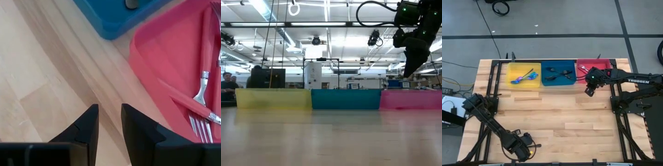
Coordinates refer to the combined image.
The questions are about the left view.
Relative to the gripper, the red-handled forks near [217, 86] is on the right.
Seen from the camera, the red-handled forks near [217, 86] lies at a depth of 20.9 cm.
